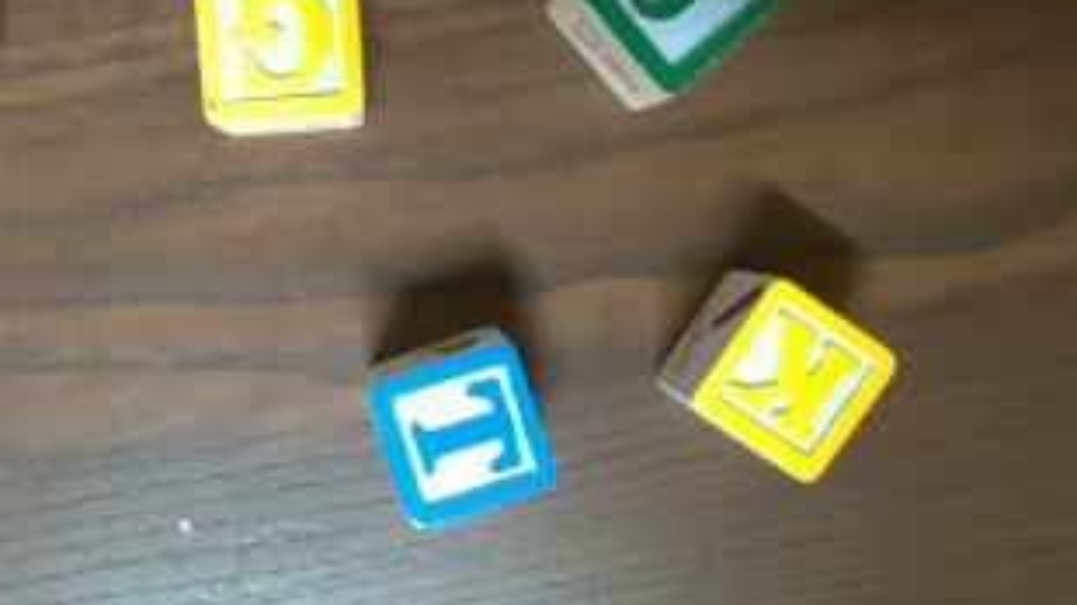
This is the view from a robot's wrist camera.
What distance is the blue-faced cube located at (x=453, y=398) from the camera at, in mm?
217mm
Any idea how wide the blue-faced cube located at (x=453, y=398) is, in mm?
29mm
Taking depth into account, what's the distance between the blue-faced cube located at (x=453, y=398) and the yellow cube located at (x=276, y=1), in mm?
81mm
